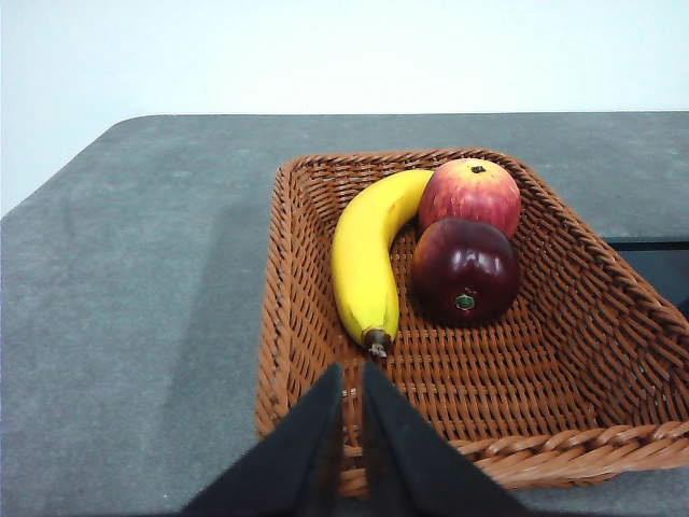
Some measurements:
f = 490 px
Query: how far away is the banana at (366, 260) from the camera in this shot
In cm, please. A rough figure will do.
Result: Around 29 centimetres.
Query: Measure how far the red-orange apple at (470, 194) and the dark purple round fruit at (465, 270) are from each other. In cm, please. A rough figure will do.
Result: Somewhere around 7 centimetres.
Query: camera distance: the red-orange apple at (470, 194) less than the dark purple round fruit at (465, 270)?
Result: No
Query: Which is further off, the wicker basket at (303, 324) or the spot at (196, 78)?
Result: The spot at (196, 78) is more distant.
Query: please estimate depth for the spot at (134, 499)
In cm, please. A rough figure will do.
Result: It's roughly 22 centimetres from the lens.
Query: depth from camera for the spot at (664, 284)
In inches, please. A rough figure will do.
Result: Roughly 14 inches from the viewpoint.
